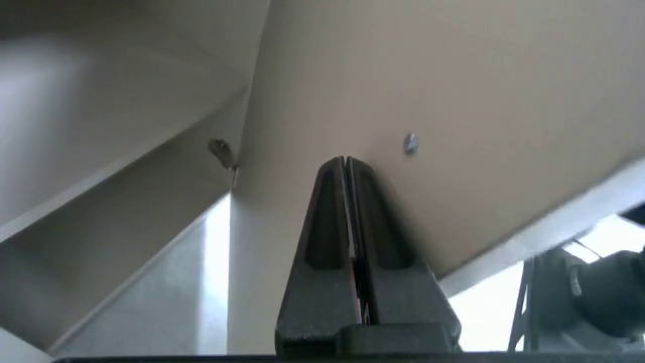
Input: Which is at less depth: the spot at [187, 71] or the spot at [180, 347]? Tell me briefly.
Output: Pretty sure it's the spot at [187, 71].
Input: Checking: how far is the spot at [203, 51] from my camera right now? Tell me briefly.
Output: 42.3 centimeters from the camera.
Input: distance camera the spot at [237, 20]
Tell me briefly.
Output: Depth: 38.3 centimeters.
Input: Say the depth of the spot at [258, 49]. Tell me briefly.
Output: 40.3 centimeters or so.
